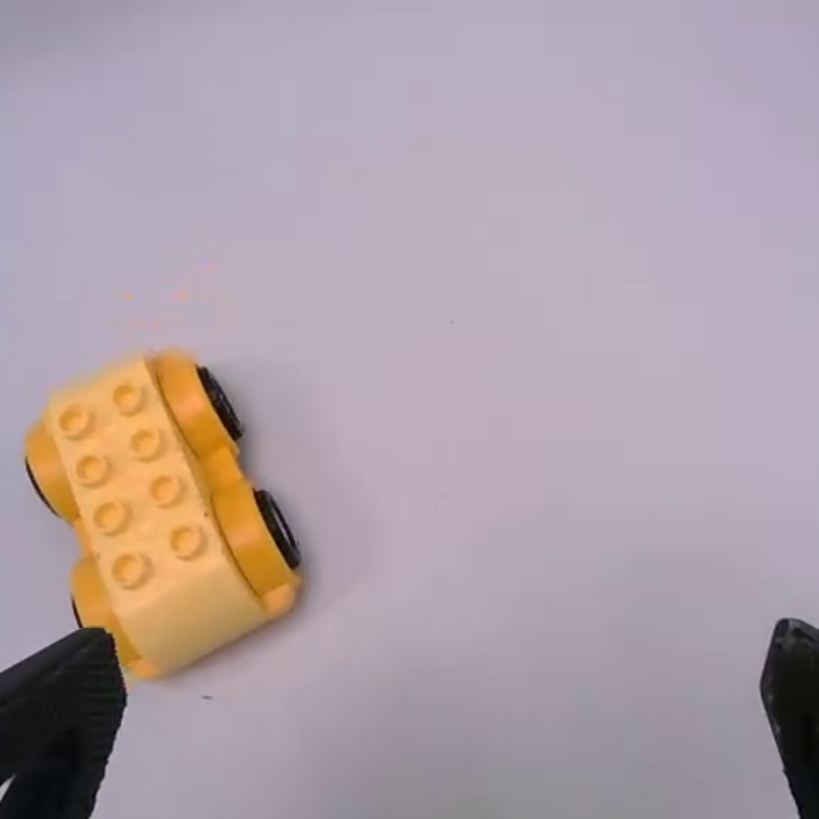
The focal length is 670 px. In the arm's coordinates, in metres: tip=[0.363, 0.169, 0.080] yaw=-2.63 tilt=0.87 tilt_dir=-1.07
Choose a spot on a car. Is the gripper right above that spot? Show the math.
Car: pixel (149, 495)
Spot straight below the gripper: (438, 690)
Error right in the picture ≈ -0.077 m
Error up in the picture ≈ 0.048 m
Picture right, in the arm's axes = (cos(yaw), sin(yaw)) = (cos(-2.63), sin(-2.63)) = (-0.872, -0.490)
Picture up, in the arm's axes = (-sin(yaw), cos(yaw)) = (0.490, -0.872)
Move = error right × picture right + error up × picture up = -0.077 × (-0.872, -0.490) + 0.048 × (0.490, -0.872) = (0.091, -0.004) m
New position = tip + move = (0.363, 0.169) + (0.091, -0.004) = (0.454, 0.165) m
Length of the move = √(0.091² + (-0.004)²) = 0.091 m
Lined up (within 0.02 m)? 0.091 ≥ 0.02, so no
